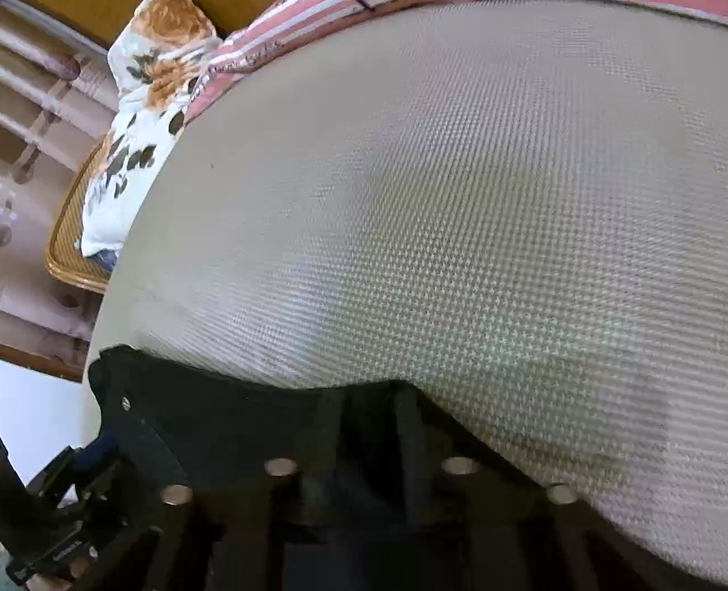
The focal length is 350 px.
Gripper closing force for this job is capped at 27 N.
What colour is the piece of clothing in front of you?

Black.

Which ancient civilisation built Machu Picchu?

Machu Picchu was built by the Inca.

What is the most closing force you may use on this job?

27 N.

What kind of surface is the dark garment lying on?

It is lying on a broad, pale surface with a fine woven texture.

how far away is the wicker seat located at (73, 267) from the camera in this shot
I need it in inches. Reply in plain English.

Approximately 26.0 inches.

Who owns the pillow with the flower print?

I can't tell who owns it from a photo.

Work out how far the surface at (240, 276) is from the camera's viewpoint. I need it in inches. Reply in plain English.

The surface at (240, 276) sits about 8.0 inches away.

the surface at (503, 171) vs the pants located at (237, 413), which is further away
Reply in plain English.

That's the pants located at (237, 413).

